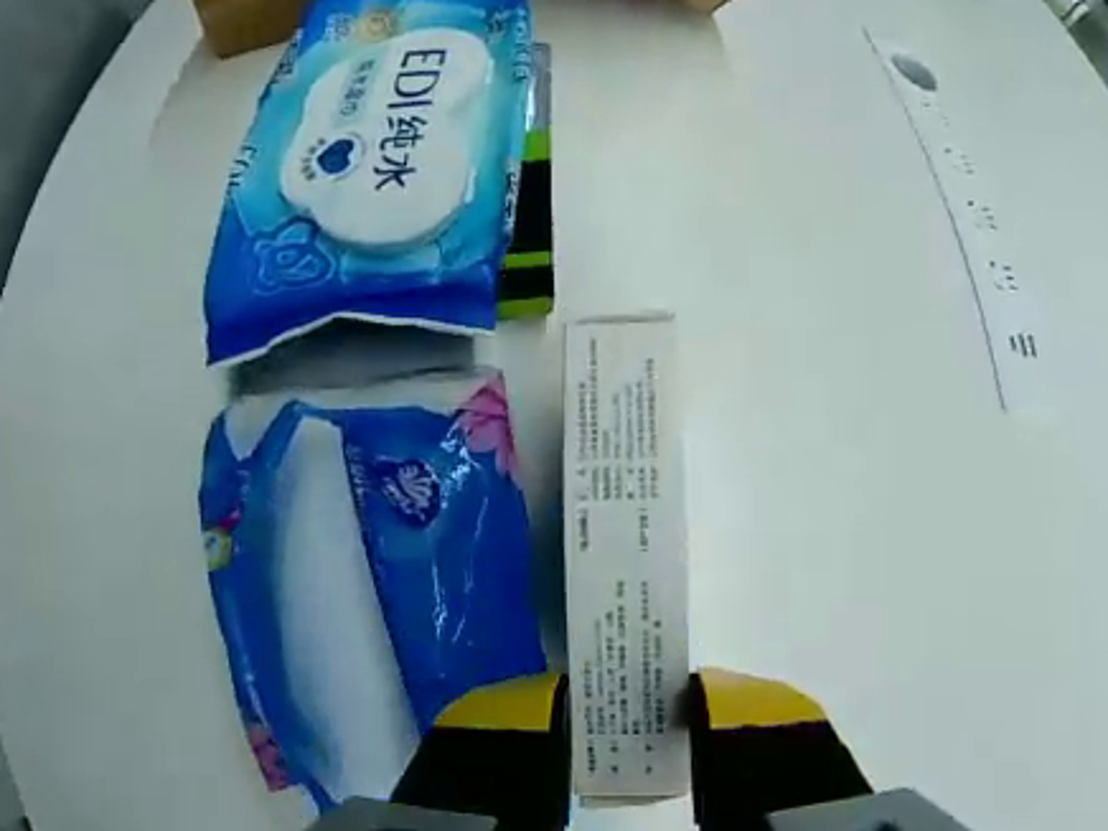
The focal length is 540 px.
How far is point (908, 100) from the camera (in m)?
0.264
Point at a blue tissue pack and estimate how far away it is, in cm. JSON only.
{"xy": [362, 565], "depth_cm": 10.9}
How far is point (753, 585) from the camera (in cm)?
18.5
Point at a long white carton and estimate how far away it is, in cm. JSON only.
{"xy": [626, 499], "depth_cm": 12.3}
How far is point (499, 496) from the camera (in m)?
0.131
